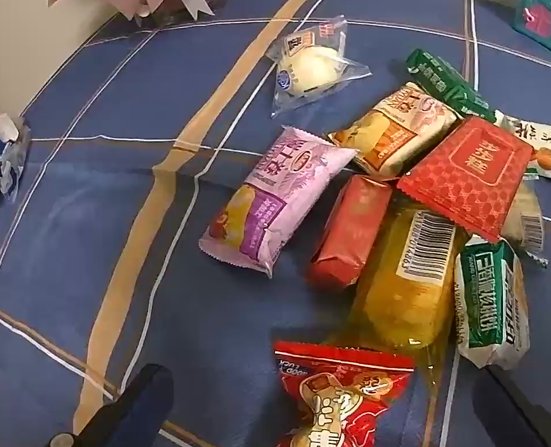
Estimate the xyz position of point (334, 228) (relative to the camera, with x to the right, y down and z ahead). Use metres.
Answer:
(0.030, 0.003, 0.180)

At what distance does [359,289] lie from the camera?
0.546ft

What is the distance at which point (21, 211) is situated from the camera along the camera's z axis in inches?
12.78

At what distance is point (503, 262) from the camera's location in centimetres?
14.5

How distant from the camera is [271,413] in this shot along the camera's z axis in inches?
6.96

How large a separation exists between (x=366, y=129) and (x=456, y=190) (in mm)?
82

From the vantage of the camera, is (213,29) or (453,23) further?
(213,29)

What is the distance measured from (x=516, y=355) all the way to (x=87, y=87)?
54.8cm

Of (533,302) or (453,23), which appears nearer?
(533,302)

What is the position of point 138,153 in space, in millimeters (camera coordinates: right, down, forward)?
(-130, -68, 311)

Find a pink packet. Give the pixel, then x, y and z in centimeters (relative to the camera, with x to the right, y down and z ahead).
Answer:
(274, 202), at (-0.1, -1.2, 20.4)

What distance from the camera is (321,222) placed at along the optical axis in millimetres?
231

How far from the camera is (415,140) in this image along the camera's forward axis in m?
0.218

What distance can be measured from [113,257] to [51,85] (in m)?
0.433

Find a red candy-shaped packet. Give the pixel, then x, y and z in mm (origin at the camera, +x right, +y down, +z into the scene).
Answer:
(332, 423), at (22, 85, 131)

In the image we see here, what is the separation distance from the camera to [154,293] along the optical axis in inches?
9.12

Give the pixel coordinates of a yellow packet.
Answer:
(409,285)

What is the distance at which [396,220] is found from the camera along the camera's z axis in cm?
18.3

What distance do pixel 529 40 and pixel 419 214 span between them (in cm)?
34.8

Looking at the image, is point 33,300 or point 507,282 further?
point 33,300

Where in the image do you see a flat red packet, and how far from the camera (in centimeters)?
[466,176], 17.2 centimeters
